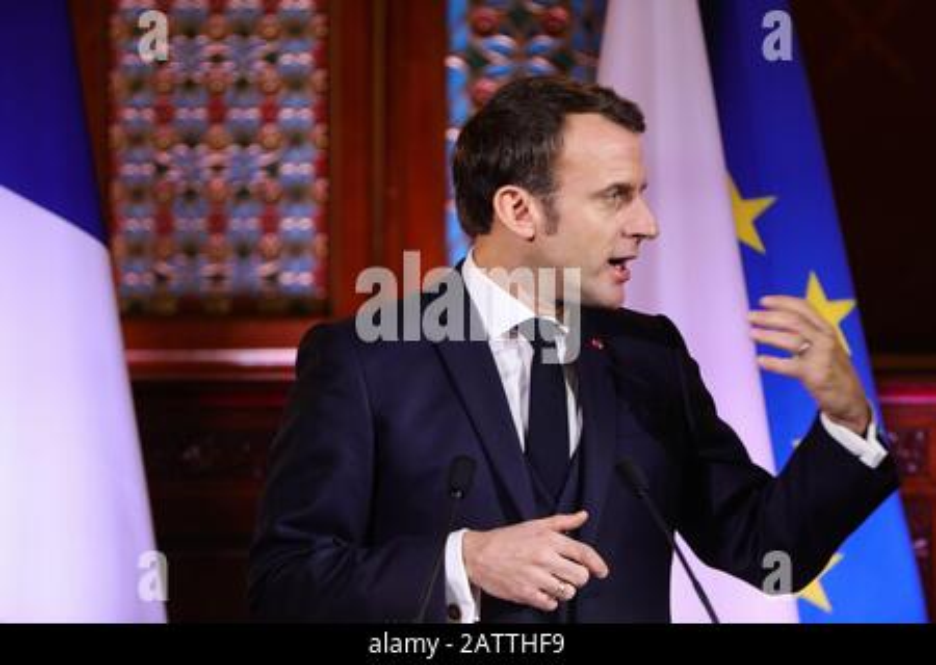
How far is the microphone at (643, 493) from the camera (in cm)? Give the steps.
Edge pixels: (621, 460), (720, 622)
Actual size parallel to the image plane ≈ 17.4 cm
Size in the image = sqrt((720 - 621)^2 + (622 - 460)^2) = 190 px
Focal length ≈ 4380 px
Depth = focal length * actual size / size in the image = 4380 * 17.4 / 190 = 401.1 cm
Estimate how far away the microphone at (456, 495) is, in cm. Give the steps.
Edge pixels: (463, 455), (423, 622)
Actual size parallel to the image plane ≈ 15.5 cm
Size in the image = sqrt((463 - 423)^2 + (622 - 455)^2) = 172 px
Depth = focal length * actual size / size in the image = 4380 * 15.5 / 172 = 394.7 cm
